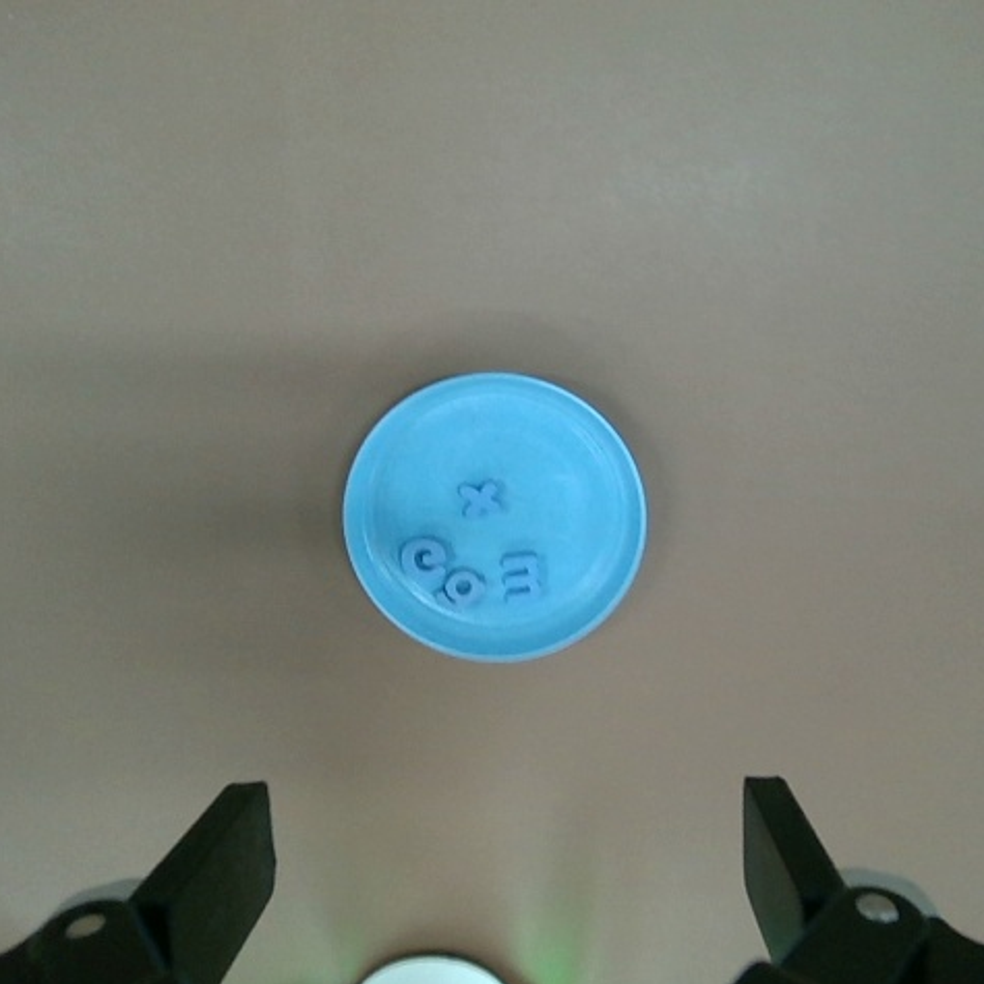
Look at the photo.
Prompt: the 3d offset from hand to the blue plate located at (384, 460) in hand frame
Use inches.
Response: left 3.9 inches, then up 1.7 inches, then forward 14.4 inches

